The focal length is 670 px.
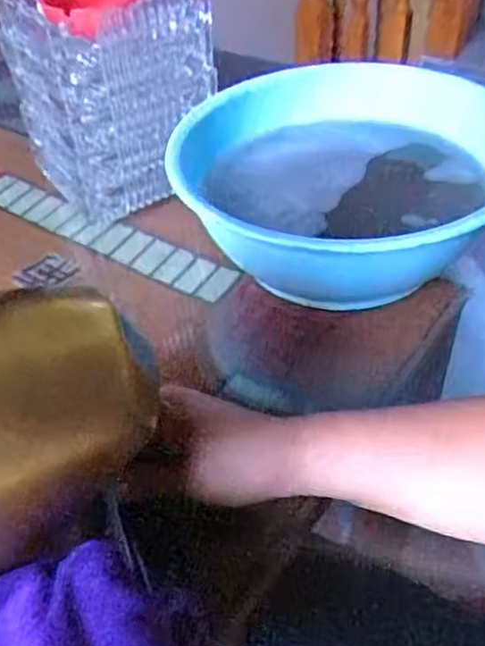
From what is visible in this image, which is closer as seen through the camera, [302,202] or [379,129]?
[302,202]

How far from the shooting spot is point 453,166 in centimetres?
57.1

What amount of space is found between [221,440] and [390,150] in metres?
0.343

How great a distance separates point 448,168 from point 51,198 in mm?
390

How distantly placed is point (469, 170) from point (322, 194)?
0.121 meters

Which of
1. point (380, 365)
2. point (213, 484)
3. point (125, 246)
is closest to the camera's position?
point (213, 484)

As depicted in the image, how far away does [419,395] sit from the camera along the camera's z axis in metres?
0.538

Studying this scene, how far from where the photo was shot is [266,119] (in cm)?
61.2

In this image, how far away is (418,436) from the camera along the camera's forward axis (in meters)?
0.375

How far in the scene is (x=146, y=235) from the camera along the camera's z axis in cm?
64.3

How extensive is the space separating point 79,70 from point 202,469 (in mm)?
350

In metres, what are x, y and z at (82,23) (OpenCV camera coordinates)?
(-0.126, -0.234, 0.529)

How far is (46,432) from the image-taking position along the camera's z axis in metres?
0.218

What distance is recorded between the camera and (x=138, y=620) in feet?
0.841

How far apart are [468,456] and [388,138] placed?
33.8cm

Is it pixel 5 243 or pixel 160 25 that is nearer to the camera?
pixel 160 25

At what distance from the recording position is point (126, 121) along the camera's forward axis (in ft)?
1.930

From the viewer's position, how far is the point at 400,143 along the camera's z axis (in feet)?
1.987

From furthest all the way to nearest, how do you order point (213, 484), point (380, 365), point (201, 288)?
point (201, 288)
point (380, 365)
point (213, 484)

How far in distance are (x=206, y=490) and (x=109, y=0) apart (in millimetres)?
470

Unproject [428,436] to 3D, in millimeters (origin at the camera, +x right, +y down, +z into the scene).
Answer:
(103, 64, 374)

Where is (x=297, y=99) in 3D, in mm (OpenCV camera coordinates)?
(50, -204, 626)
